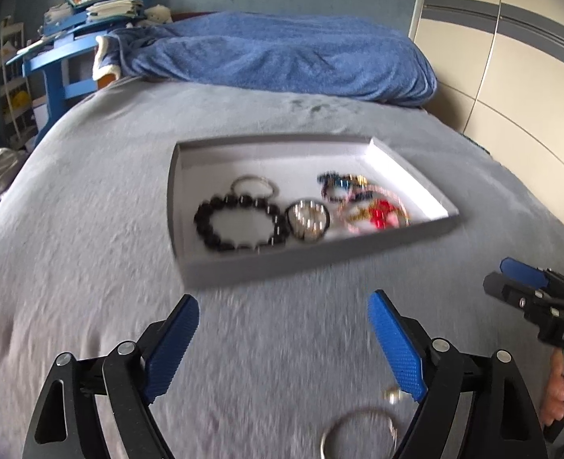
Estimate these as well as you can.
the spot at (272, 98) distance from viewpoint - 617 millimeters
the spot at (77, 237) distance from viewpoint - 183 millimeters
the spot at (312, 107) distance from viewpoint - 568 millimeters
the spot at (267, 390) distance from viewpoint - 126 millimeters
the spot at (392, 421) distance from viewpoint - 111 millimeters
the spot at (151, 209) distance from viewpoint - 229 millimeters
